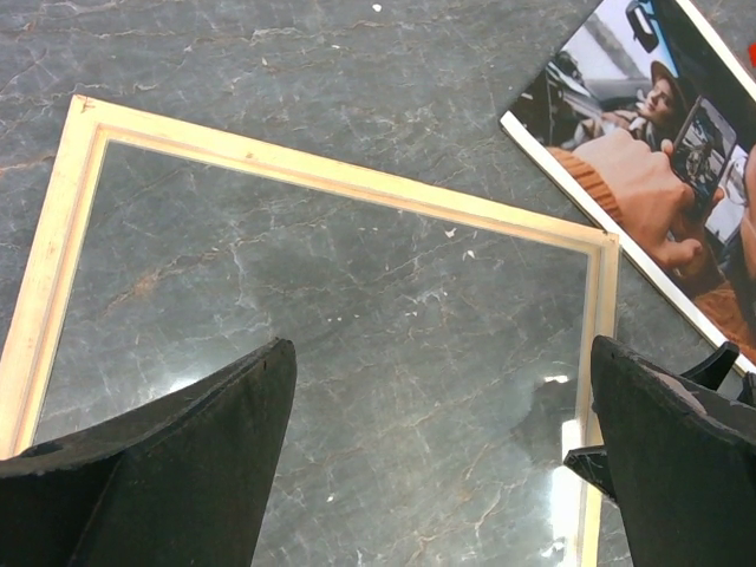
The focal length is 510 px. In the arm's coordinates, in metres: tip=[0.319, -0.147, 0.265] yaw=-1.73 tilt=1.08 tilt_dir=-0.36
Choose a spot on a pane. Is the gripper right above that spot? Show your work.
Pane: pixel (423, 306)
Going straight down, the gripper lands at: (325, 363)
Offset right in the image ≈ 0.077 m
Offset up in the image ≈ 0.046 m
Image right, in the arm's axes = (cos(yaw), sin(yaw)) = (cos(-1.73), sin(-1.73)) = (-0.159, -0.987)
Image up, in the arm's axes = (-sin(yaw), cos(yaw)) = (0.987, -0.159)
Move = offset right * image right + offset up * image up = 0.077 * (-0.159, -0.987) + 0.046 * (0.987, -0.159) = (0.033, -0.083) m
Goal = tip + move = (0.319, -0.147) + (0.033, -0.083) = (0.352, -0.230) m
Distance to move = sqrt(0.033^2 + (-0.083)^2) = 0.089 m
Lined up (within 0.02 m)? 0.089 >= 0.02, so no
